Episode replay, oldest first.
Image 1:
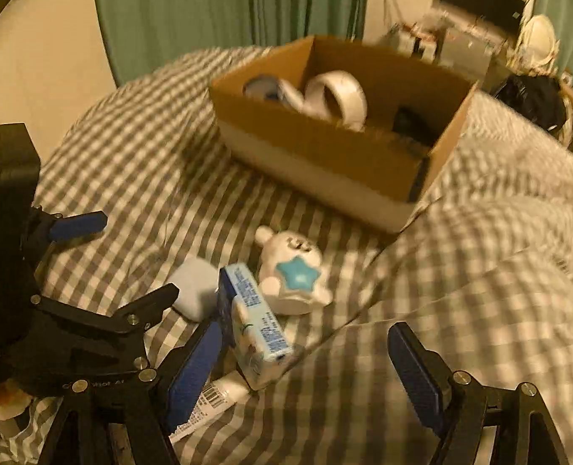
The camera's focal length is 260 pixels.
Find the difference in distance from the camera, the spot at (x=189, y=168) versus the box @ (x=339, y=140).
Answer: Around 4.5 inches
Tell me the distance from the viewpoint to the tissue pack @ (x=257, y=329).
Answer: Around 5.3 inches
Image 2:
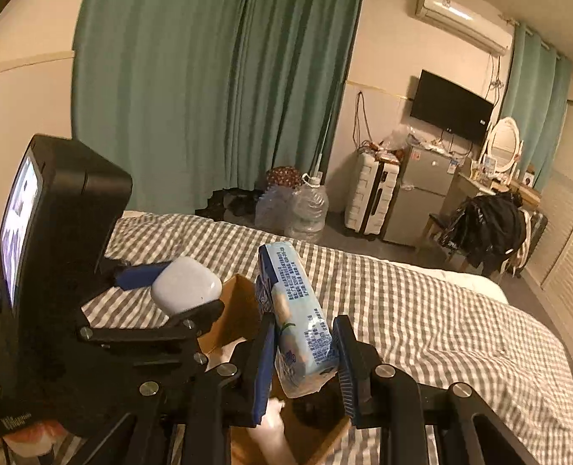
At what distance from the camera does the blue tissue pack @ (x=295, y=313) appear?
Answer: Around 4.4 inches
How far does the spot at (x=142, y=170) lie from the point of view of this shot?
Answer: Around 44.2 inches
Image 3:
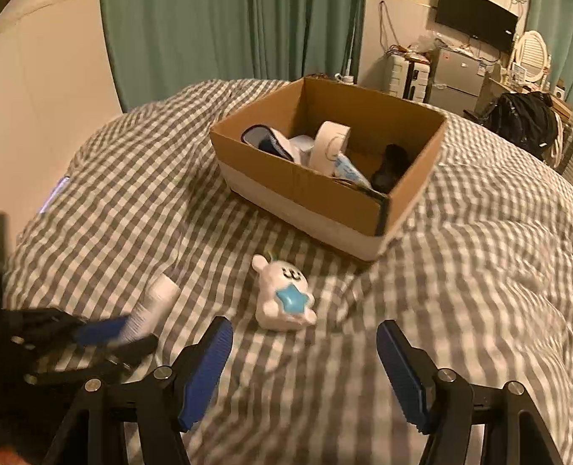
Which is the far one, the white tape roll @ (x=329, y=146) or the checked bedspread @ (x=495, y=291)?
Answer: The white tape roll
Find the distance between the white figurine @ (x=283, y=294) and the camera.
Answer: Around 8.1 inches
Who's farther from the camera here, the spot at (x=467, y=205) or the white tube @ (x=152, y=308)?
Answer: The spot at (x=467, y=205)
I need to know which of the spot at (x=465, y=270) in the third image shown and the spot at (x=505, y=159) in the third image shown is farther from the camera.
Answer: The spot at (x=505, y=159) in the third image shown
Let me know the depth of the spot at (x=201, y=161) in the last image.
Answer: Around 14.1 inches
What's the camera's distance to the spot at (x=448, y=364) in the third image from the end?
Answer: Around 3.5 inches
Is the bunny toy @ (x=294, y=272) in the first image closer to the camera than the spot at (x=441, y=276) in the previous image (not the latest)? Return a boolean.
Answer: True
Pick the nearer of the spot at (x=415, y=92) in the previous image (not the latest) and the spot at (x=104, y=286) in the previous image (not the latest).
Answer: The spot at (x=104, y=286) in the previous image (not the latest)
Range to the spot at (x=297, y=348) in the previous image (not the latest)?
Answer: Around 3.9 inches
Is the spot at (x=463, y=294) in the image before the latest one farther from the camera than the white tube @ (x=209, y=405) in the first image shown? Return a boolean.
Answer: True
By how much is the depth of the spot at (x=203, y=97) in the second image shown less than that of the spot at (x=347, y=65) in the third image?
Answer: 12.4 inches
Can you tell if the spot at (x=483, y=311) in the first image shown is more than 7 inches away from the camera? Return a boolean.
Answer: False
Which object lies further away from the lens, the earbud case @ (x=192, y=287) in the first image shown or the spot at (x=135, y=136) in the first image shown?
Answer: The spot at (x=135, y=136) in the first image shown
